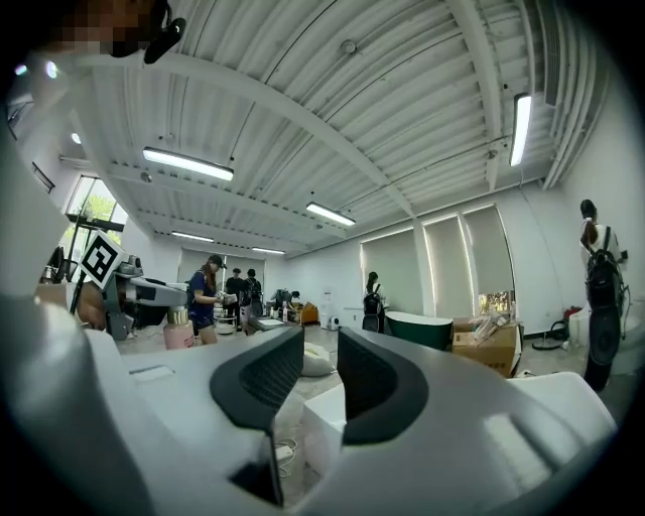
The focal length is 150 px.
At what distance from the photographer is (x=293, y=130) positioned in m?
1.50

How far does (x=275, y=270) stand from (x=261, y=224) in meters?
3.19

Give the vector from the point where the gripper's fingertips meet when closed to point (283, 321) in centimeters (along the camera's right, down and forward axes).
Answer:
(-47.0, 101.3, 198.7)

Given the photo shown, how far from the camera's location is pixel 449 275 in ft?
8.36

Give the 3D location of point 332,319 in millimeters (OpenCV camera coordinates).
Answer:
(474, 2091, 4271)

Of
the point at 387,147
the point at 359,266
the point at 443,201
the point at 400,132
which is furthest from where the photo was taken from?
the point at 359,266

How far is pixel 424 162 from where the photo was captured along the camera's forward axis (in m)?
1.85

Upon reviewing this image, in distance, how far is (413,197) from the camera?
2704mm

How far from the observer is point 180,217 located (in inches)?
126.59

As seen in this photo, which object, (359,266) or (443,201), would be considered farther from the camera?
(359,266)

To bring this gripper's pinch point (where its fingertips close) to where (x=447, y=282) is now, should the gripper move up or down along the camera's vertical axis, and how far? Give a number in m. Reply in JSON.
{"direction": "down", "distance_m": 0.635}

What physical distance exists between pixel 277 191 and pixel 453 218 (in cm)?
368.5

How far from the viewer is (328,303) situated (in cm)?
460.6

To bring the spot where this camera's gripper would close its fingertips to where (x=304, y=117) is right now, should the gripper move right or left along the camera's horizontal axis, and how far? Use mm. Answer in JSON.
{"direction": "left", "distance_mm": 106}

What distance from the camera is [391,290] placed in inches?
137.70

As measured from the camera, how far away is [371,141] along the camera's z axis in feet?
5.36

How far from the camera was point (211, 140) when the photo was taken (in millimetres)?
1461

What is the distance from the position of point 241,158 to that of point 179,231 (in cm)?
381.7

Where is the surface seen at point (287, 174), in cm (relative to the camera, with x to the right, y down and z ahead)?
(-44.2, -117.0, 222.6)

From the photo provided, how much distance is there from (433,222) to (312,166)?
292.7cm

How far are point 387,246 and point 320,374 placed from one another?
326.0cm

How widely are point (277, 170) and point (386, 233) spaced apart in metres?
3.08

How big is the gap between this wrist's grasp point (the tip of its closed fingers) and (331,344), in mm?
3621

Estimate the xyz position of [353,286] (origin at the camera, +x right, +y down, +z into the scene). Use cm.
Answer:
(108.5, 108.5, 431.4)

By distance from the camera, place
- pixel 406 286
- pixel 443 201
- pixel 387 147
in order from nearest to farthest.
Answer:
1. pixel 387 147
2. pixel 443 201
3. pixel 406 286

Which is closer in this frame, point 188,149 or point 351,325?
point 188,149
